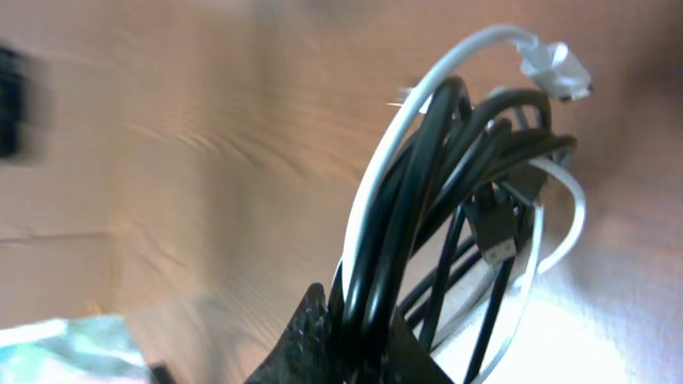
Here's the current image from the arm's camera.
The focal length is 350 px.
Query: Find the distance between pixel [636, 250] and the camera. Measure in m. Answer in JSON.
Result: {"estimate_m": 0.147}
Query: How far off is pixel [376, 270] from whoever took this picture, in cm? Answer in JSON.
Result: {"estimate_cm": 7.4}
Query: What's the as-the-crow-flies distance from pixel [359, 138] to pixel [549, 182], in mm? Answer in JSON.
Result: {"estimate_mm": 139}
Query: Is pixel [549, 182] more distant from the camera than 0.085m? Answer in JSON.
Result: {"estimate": true}
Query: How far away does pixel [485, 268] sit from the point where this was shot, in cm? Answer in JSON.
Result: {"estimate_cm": 19.4}
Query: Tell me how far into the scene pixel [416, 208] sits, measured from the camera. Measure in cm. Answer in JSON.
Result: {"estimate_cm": 7.5}
